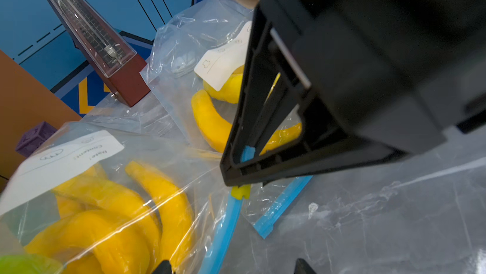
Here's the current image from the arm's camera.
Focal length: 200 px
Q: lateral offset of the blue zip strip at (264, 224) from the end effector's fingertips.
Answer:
right by 1.1 in
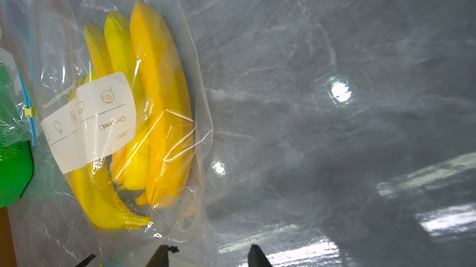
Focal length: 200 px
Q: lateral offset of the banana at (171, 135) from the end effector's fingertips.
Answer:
left by 1.2 in
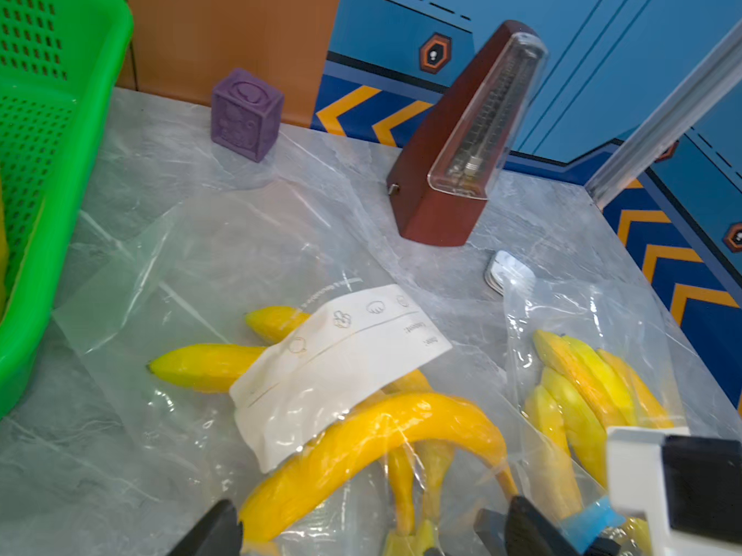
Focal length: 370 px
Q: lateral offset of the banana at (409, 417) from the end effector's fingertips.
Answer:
right by 0.8 in
